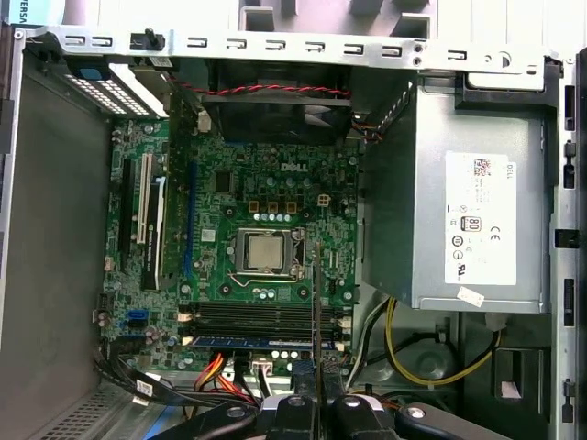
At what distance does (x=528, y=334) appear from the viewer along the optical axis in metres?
0.23

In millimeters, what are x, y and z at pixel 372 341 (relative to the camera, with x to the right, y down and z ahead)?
(80, 116, 357)

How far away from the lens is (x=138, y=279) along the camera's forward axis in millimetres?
350

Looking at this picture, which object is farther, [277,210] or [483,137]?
[277,210]

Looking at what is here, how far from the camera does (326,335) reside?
342 millimetres

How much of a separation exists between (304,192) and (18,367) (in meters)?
0.26

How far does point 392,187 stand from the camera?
0.27 meters

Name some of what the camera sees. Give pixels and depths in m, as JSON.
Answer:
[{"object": "ram", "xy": [316, 368], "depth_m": 0.140}, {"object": "silver power supply", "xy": [458, 211], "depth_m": 0.215}, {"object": "processor socket", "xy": [266, 252], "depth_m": 0.348}]

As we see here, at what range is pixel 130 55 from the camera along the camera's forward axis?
204mm

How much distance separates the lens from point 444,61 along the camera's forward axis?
0.676 feet

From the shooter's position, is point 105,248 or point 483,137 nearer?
point 483,137

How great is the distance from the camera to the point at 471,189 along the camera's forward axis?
0.22m

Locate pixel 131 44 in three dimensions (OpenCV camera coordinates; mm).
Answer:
(-90, -101, 202)

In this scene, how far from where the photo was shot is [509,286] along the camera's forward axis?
0.21m

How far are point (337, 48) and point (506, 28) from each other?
30.3 centimetres

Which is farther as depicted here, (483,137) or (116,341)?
(116,341)

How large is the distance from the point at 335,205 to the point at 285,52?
17.8cm

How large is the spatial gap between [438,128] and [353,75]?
0.06 metres
